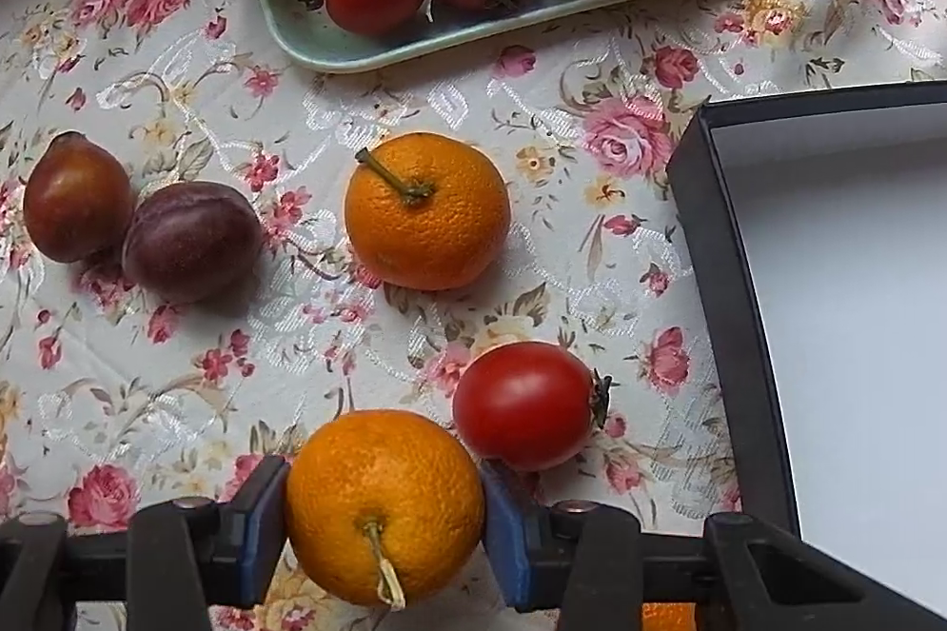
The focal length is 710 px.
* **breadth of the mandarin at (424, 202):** 4 centimeters.
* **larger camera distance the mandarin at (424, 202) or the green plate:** The green plate.
